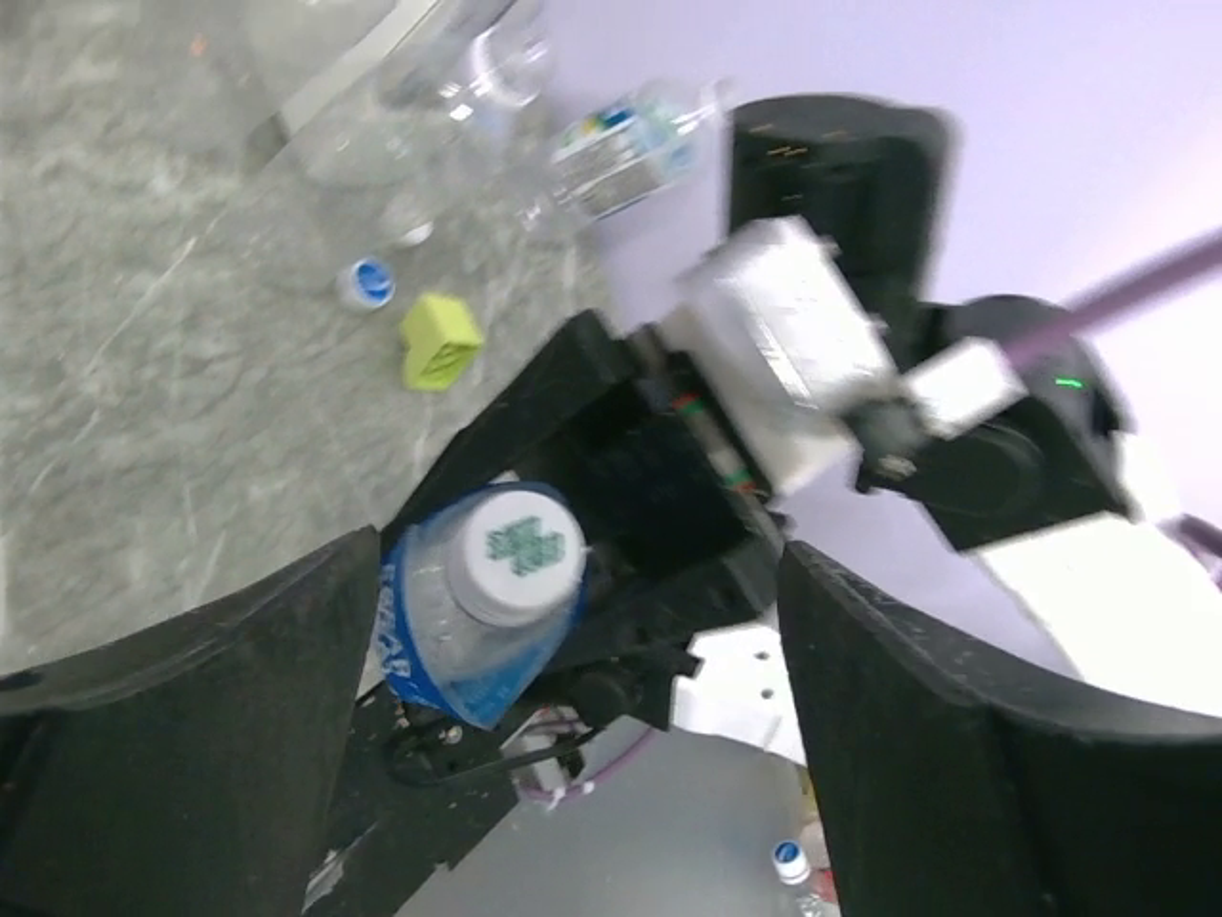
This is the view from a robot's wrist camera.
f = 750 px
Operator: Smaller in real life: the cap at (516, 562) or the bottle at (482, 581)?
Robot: the cap
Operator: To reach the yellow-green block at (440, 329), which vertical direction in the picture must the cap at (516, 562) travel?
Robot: up
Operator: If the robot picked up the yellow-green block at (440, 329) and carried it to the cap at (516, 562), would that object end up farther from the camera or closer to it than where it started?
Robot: closer
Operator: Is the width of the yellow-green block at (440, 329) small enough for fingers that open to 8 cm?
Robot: yes
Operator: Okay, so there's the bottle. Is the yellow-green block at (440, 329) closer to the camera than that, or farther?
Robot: farther
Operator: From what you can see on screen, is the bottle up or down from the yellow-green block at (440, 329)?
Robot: down
